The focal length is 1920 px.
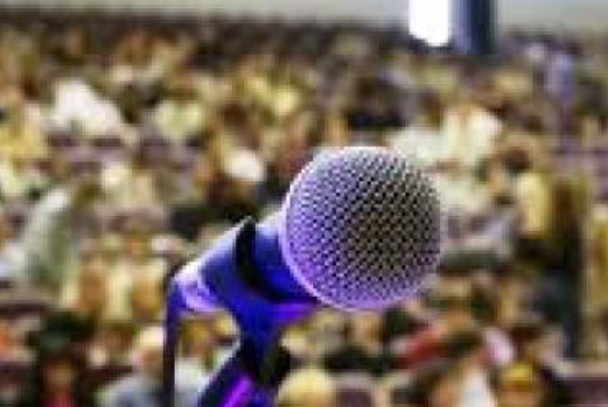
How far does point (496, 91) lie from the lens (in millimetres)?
16351

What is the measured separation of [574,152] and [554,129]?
2.82 ft

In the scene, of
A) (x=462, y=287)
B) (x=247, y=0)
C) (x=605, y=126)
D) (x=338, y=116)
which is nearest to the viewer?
(x=462, y=287)

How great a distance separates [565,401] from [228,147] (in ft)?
18.0

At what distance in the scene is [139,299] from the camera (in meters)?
8.26

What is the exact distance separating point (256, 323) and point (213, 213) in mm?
9118

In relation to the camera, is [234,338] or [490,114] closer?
[234,338]

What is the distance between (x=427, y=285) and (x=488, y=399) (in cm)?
583

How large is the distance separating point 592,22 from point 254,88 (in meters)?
8.98

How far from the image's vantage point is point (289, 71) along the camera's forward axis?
16715 mm

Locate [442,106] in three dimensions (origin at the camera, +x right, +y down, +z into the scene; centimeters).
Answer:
(105, -74, 1454)

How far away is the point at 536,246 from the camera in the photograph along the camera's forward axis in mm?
9515

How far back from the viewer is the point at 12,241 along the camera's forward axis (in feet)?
34.3

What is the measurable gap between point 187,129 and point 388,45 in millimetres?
5833

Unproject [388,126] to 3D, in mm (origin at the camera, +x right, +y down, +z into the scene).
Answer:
(637, -587, 14535)

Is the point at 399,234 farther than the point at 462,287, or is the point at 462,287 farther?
the point at 462,287

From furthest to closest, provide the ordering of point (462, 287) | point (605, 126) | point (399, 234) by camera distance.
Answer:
point (605, 126), point (462, 287), point (399, 234)

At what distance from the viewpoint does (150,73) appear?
16.2 metres

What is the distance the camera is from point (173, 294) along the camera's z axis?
5.73 feet

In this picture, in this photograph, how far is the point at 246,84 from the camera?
15.4 metres

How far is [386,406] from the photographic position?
7186 millimetres

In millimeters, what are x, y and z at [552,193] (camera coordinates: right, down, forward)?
(1231, -49, 9487)

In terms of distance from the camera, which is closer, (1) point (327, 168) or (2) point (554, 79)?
(1) point (327, 168)
